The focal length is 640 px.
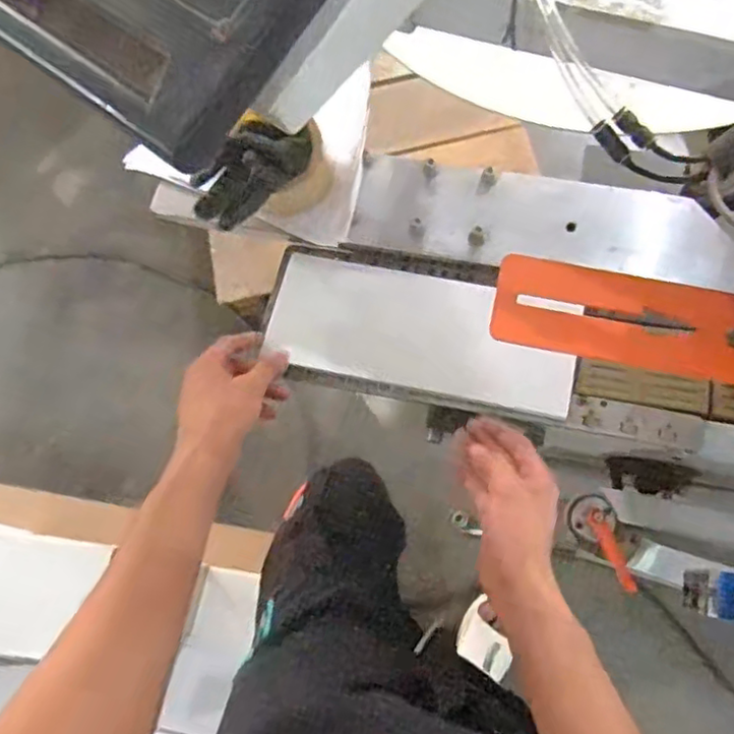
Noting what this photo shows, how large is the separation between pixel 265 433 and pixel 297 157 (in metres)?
0.909

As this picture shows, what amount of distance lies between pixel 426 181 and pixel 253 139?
0.579 feet

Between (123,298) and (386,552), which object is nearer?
(386,552)

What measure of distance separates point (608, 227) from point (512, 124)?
3.532 ft

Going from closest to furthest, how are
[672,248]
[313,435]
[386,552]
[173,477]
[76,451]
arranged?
1. [173,477]
2. [672,248]
3. [386,552]
4. [313,435]
5. [76,451]

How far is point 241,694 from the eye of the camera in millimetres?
620

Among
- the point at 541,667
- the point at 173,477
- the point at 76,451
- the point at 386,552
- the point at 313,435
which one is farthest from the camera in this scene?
the point at 76,451

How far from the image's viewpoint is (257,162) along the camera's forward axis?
59.0 centimetres

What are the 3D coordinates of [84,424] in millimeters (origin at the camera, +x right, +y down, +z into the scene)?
(-693, 138, 1727)

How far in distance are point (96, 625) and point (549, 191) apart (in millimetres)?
525

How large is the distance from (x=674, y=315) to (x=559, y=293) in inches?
3.90

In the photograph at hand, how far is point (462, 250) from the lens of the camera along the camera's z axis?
63.4cm

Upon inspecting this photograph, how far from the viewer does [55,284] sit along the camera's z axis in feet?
5.958

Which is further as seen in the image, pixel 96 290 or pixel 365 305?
pixel 96 290

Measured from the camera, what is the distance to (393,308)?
63.5 centimetres

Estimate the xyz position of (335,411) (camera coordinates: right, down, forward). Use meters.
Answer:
(-0.066, 0.097, 1.481)

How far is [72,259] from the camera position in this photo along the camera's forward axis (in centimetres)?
182.5

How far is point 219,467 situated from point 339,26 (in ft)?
1.072

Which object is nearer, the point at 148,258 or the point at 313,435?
the point at 313,435

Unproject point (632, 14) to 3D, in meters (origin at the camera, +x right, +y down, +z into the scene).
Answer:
(0.204, -0.273, 0.461)

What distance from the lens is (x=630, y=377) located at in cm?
56.2

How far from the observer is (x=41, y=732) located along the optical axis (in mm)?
397

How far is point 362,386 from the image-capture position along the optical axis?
25.06 inches
